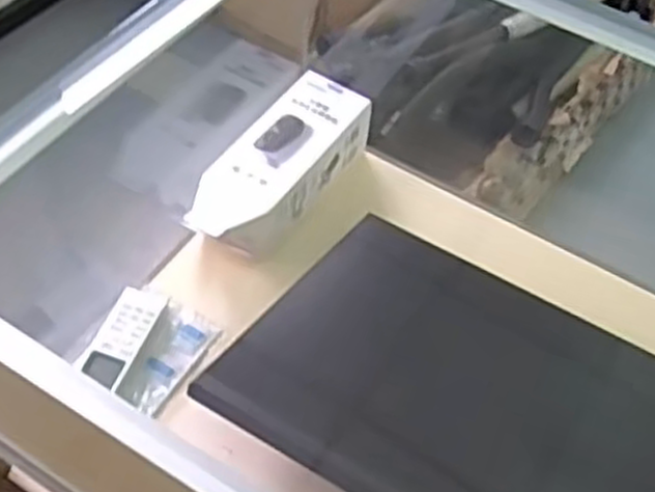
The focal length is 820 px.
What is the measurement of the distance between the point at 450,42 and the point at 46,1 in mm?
1058

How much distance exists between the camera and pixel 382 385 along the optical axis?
252.0cm

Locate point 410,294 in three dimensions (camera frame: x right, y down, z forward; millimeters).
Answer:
(253, 146, 2488)

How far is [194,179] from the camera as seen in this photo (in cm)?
83.3

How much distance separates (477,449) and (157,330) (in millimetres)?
1831

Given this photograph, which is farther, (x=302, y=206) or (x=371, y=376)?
(x=371, y=376)

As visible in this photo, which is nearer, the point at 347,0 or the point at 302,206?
the point at 302,206

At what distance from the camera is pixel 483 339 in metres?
2.486

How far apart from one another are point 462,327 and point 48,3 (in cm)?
145.7

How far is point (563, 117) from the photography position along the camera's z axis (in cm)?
174.1

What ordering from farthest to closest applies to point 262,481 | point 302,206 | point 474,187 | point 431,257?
point 431,257 > point 474,187 > point 302,206 > point 262,481

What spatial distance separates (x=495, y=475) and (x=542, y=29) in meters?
1.320

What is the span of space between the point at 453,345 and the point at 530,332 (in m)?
0.234

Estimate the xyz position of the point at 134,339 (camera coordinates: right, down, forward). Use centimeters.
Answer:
(-18.0, 8.7, 77.3)

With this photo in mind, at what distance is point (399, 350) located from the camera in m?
2.510

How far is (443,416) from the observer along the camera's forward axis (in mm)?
2483

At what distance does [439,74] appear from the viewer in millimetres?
1649

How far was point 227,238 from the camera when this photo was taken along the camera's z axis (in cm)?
81.0

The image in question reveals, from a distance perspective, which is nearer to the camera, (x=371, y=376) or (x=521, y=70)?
(x=521, y=70)

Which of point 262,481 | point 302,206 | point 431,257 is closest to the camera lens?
point 262,481

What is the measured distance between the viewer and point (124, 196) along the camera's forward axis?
2.679 feet

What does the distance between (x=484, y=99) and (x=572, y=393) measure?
114.5 centimetres

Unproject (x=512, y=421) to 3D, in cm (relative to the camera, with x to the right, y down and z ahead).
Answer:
(55.1, 52.4, 243.6)
